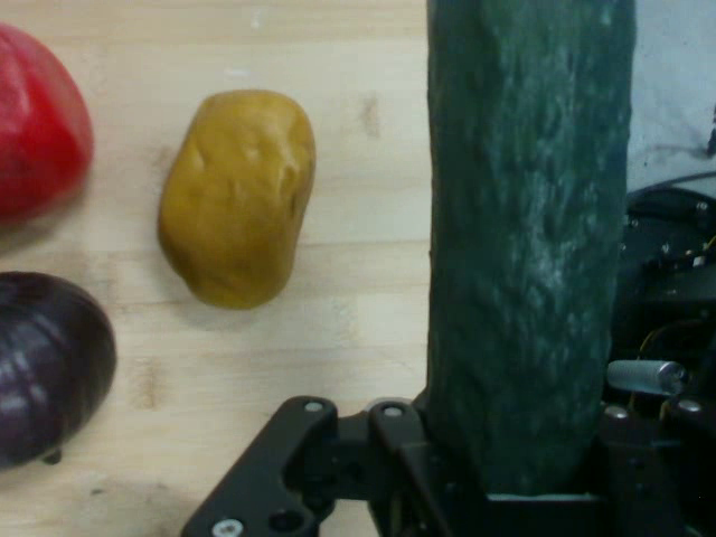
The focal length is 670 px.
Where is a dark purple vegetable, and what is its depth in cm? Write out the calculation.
Location: (45, 364)
Edge pixels: (58, 278), (58, 452)
Apparent span = 452 - 278 = 174 px
Physical span ~ 6.6 cm
Distance = focal length * physical span / apparent span = 670 * 6.6 / 174 = 25.4 cm
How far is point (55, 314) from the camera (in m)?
0.250
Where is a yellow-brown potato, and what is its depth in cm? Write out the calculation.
Location: (238, 197)
Edge pixels: (209, 303), (261, 89)
Apparent span = sqrt((261 - 209)**2 + (303 - 89)**2) = 220 px
Physical span ~ 9.1 cm
Distance = focal length * physical span / apparent span = 670 * 9.1 / 220 = 27.7 cm
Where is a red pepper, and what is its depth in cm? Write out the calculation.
Location: (33, 122)
Edge pixels: (46, 48), (46, 208)
Apparent span = 208 - 48 = 160 px
Physical span ~ 6.8 cm
Distance = focal length * physical span / apparent span = 670 * 6.8 / 160 = 28.5 cm
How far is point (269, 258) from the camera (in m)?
0.272
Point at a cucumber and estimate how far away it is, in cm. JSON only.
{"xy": [527, 235], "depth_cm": 10.6}
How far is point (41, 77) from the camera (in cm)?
26.9
